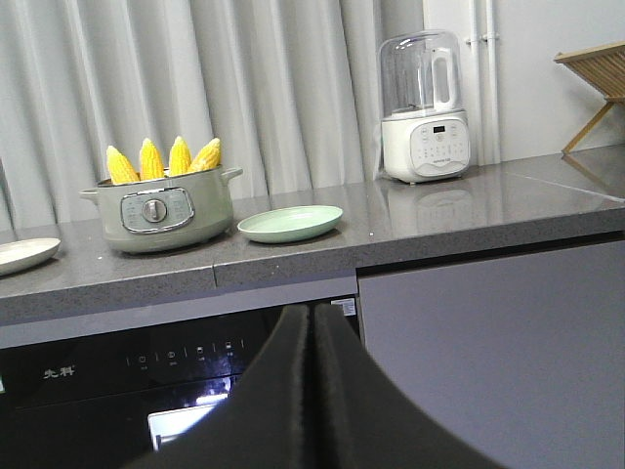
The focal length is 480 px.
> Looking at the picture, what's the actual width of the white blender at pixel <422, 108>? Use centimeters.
About 19.9 centimeters.
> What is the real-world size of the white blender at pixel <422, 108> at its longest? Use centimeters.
About 36.2 centimeters.
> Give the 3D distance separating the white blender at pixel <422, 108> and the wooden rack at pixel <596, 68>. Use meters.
About 0.451 meters.
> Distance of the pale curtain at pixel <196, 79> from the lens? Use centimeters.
About 130.0 centimeters.
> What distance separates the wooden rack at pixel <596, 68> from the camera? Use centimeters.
About 121.6 centimeters.
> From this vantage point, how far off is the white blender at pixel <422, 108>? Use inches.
About 47.5 inches.
